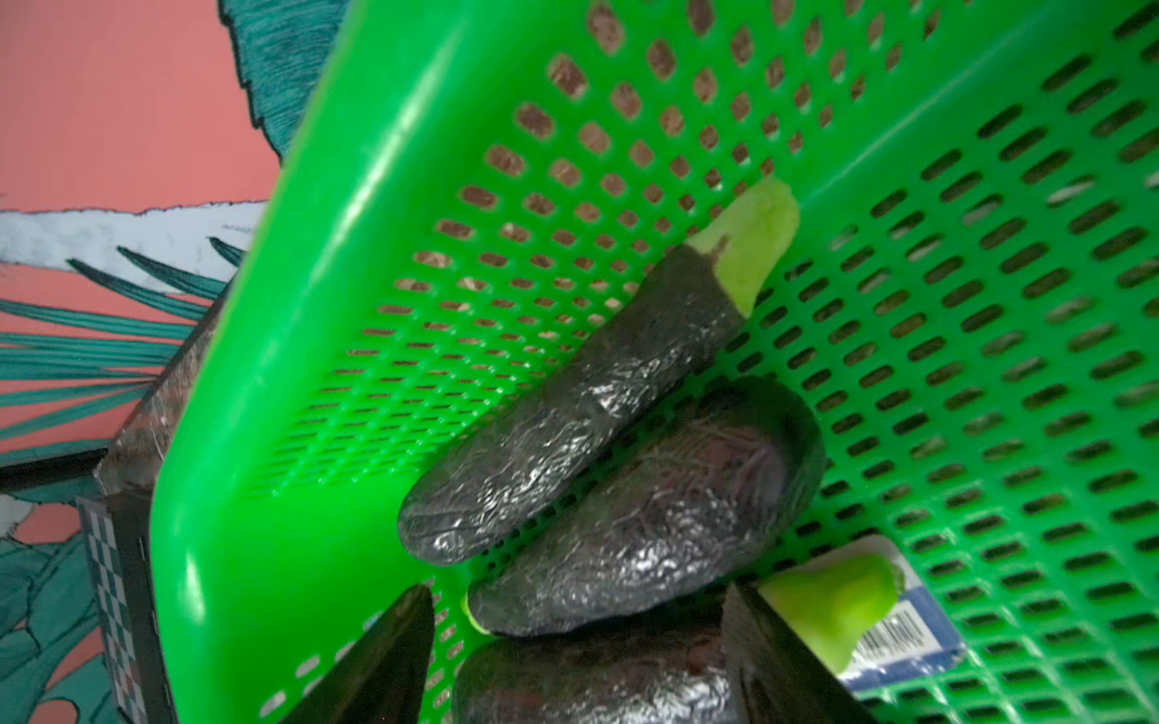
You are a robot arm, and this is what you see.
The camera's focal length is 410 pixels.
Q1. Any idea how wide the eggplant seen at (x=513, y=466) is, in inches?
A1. Roughly 1.0 inches.

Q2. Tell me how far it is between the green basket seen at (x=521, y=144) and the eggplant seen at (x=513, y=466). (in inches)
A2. Roughly 3.5 inches.

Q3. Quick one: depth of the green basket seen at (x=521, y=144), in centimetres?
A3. Roughly 6.7 centimetres.

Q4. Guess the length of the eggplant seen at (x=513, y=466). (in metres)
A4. Roughly 0.159 metres.

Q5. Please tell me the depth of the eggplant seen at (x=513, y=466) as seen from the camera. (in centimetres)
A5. Roughly 12.8 centimetres.

